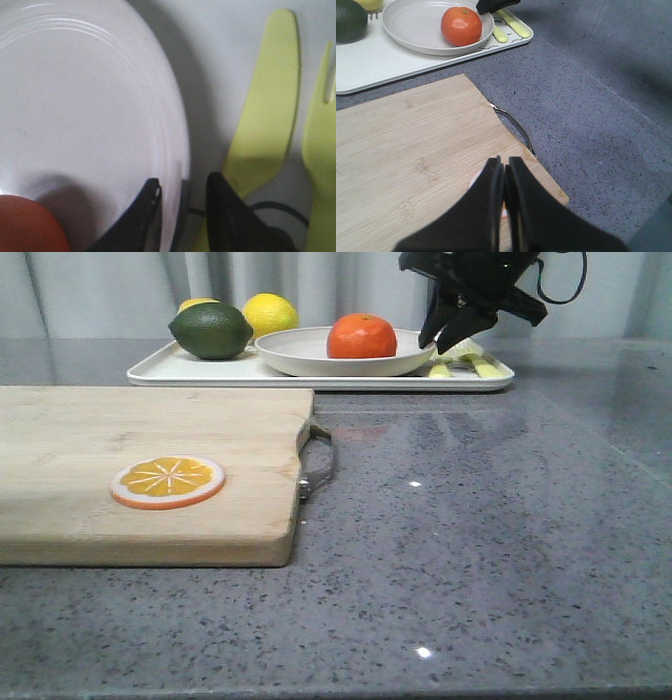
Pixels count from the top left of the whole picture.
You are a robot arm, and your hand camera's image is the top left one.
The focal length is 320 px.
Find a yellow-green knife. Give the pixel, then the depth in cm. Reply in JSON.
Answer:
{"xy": [265, 107], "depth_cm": 13.3}

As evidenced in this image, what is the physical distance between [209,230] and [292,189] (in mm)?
37

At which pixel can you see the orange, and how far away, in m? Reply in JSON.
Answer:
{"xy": [13, 238], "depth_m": 0.129}

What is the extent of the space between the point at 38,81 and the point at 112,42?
51 mm

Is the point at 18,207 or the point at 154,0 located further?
the point at 154,0

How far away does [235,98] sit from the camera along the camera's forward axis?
14.2 centimetres

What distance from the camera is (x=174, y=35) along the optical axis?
159 millimetres

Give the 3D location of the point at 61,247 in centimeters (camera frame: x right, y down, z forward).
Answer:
(-4.5, 5.2, 14.4)

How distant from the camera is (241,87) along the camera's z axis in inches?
5.58

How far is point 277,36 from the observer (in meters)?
0.134

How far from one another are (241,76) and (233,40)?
0.058ft

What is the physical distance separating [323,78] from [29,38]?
0.163m

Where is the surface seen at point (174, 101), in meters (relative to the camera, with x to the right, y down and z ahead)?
(0.003, -0.012, 0.153)

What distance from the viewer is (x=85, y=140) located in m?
0.172

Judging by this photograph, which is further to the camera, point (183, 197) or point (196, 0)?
point (196, 0)

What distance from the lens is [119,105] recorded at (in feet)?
0.545

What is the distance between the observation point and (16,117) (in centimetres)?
19.2

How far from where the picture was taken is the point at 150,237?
0.095 metres

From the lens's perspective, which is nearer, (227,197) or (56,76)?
(227,197)
